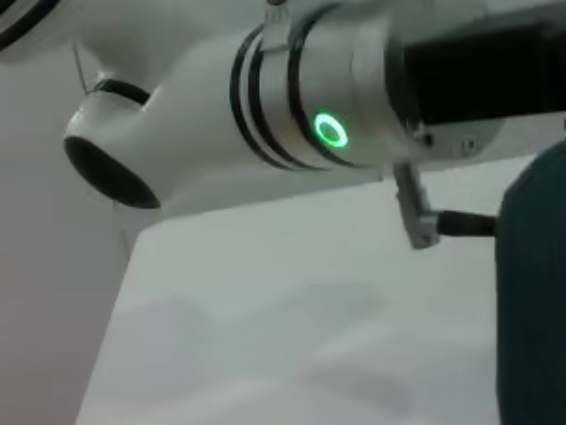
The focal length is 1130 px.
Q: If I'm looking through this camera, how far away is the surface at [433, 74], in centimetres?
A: Approximately 28.4 cm
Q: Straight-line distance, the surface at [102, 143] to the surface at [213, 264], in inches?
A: Approximately 9.6 in
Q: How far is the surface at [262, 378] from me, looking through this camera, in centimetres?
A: Approximately 53.7 cm
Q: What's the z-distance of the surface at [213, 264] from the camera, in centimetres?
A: Approximately 66.8 cm
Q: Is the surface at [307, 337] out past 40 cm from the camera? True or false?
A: True
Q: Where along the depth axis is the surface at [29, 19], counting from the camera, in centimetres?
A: Approximately 42.0 cm
